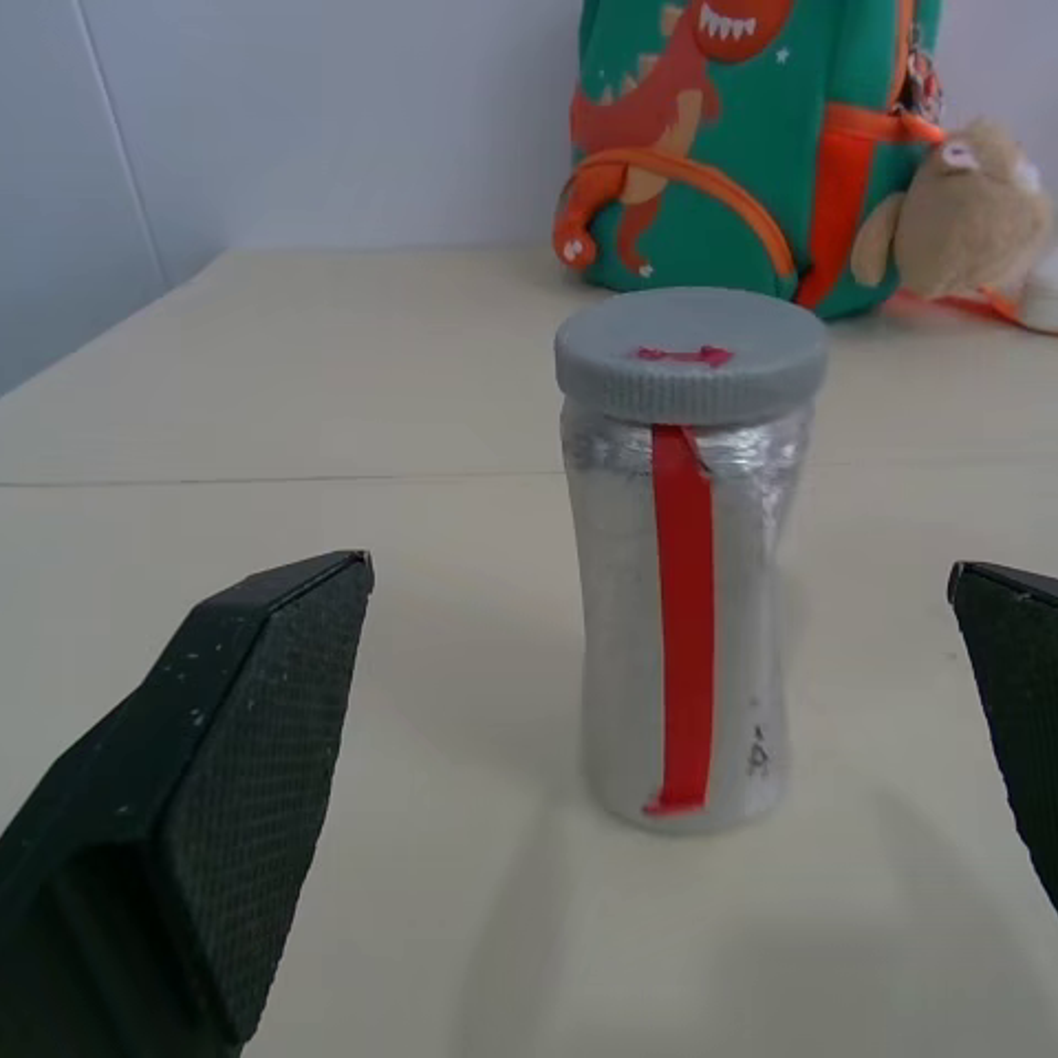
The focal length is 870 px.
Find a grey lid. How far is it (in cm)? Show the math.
Pixel: (640, 358)
Endpoints: (556, 357), (827, 357)
Size in pixels = 827 - 556 = 271 px
Actual size ≈ 4.5 cm
Distance = focal length * actual size / size in pixels = 870 * 4.5 / 271 = 14.4 cm
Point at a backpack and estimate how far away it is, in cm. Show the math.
Pixel: (743, 131)
Endpoints: (572, 119), (918, 163)
Size in pixels = sqrt((918 - 572)^2 + (163 - 119)^2) = 349 px
Actual size ≈ 19.0 cm
Distance = focal length * actual size / size in pixels = 870 * 19.0 / 349 = 47.4 cm
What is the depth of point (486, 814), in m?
0.18
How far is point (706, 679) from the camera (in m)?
0.16
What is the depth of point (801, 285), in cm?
46.8
